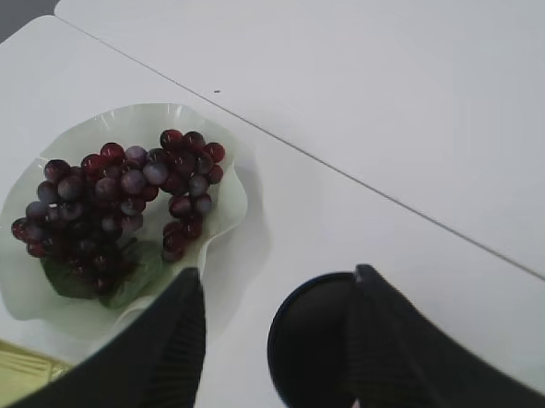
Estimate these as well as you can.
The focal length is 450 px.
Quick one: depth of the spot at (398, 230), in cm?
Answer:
about 37 centimetres
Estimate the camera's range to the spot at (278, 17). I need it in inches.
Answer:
about 21 inches
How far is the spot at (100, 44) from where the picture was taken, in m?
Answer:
about 0.59 metres
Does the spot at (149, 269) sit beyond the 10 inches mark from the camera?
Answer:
yes
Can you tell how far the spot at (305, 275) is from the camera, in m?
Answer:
about 0.37 metres
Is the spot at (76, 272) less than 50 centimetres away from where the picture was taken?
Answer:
yes
